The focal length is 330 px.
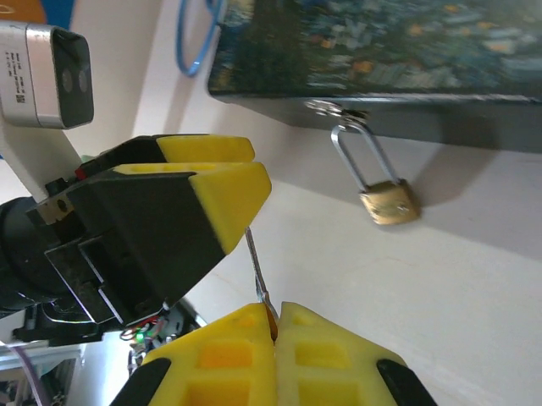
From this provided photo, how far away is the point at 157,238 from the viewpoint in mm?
125

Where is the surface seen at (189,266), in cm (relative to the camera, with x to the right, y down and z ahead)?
(-3.2, 2.5, 13.1)

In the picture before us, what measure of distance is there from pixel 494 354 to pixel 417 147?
122mm

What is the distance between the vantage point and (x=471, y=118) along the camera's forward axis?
0.13 meters

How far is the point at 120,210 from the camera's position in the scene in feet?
0.39

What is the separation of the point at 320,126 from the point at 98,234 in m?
0.18

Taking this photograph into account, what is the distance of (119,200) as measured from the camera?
119mm

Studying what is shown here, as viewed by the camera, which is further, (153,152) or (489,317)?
(153,152)

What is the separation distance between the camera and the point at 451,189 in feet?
0.63

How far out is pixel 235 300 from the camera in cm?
33.3

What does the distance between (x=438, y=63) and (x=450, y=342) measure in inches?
5.82

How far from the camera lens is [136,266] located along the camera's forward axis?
0.425 feet

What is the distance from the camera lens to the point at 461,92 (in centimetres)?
11.4

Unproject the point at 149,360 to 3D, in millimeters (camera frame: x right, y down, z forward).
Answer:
(-23, 30, 63)

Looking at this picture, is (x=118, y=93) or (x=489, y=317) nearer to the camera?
(x=489, y=317)

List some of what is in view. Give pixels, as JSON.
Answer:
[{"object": "key", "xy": [256, 266]}]

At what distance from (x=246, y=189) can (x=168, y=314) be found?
0.33 meters

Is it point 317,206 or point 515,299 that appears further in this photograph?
point 317,206
